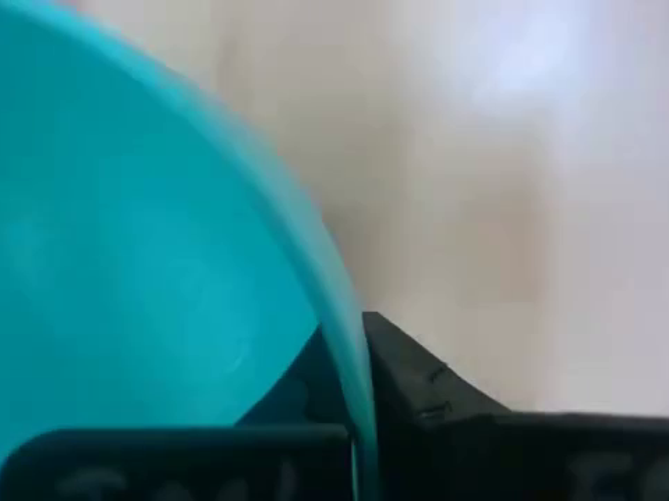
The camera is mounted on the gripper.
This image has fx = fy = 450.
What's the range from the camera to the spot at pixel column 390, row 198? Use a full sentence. Measured from the camera, the spot at pixel column 390, row 198 is 0.133 m away.
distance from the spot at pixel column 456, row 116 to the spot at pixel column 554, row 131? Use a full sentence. The real-world distance between the spot at pixel column 456, row 116 and the spot at pixel column 554, row 131 is approximately 0.026 m.
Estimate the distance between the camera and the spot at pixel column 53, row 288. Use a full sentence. In this image, the depth of the spot at pixel column 53, row 288 is roughly 0.135 m.
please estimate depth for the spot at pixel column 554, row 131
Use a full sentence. The image puts the spot at pixel column 554, row 131 at a depth of 0.125 m.
